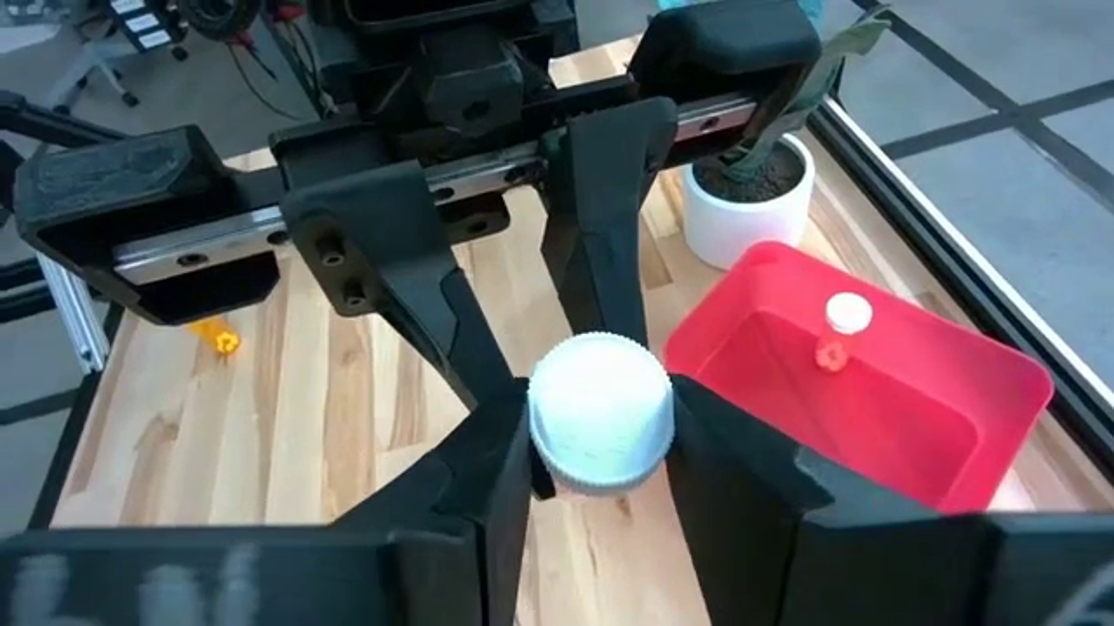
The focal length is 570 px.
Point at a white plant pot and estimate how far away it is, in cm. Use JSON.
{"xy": [749, 199], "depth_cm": 43.3}
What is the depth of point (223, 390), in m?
0.50
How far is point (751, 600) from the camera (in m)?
0.07
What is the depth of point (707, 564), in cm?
8.4
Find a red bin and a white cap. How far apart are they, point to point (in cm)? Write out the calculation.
Red bin: at (871, 409), depth ≈ 38.0 cm
White cap: at (599, 409), depth ≈ 9.8 cm
Offset across the image ≈ 21.1 cm
Depth offset = 38.0 - 9.8 = 28.2 cm
Distance = √(offset across the image² + depth offset²) = √(21.1² + 28.2²) = 35.2 cm
